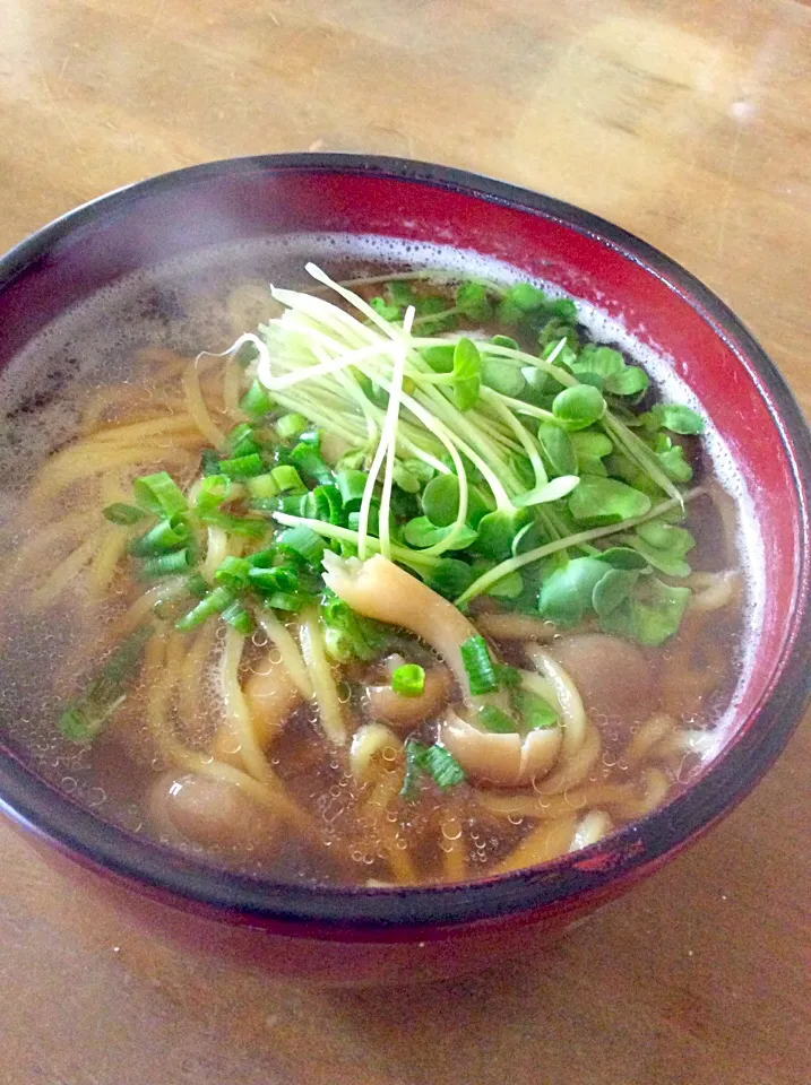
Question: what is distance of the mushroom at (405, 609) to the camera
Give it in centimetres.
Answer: 26

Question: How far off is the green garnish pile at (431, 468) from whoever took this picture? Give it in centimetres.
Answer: 28

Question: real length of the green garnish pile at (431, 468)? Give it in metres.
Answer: 0.11

